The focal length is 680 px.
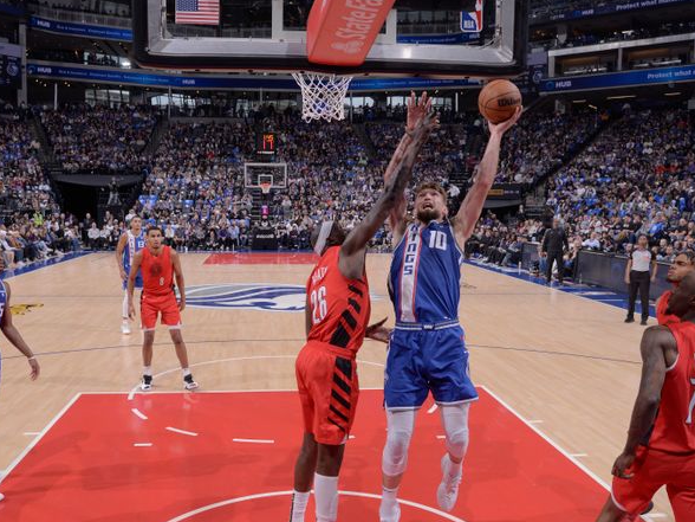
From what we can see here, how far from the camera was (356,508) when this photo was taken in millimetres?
4459

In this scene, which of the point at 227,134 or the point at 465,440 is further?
the point at 227,134

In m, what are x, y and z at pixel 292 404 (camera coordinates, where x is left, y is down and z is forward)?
(0.56, 1.45, 6.83)

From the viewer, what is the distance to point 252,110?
133ft

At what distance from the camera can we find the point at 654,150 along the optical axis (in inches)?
1206

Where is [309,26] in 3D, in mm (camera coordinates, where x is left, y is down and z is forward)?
(385, -2328, 6750)

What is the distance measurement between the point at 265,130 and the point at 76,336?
27941 millimetres

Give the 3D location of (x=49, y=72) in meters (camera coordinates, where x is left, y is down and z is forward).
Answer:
(16.25, -10.23, 36.45)

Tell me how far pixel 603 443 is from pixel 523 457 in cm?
90

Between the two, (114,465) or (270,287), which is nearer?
(114,465)

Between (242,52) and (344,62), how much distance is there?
1031mm

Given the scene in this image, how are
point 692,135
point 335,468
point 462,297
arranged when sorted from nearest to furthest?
point 335,468 < point 462,297 < point 692,135

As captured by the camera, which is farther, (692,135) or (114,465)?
(692,135)

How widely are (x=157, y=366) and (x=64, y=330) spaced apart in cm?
335

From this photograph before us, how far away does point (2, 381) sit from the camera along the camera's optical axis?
25.0 ft

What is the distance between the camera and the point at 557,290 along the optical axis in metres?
16.9

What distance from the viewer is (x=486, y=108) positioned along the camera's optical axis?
4591 millimetres

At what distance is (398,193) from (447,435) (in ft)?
4.61

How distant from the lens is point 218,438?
18.9 ft

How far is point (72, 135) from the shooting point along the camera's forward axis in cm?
3601

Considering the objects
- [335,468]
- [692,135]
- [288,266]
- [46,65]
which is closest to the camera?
[335,468]

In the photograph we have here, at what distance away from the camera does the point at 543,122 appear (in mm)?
37347

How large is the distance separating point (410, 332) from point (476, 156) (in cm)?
3354
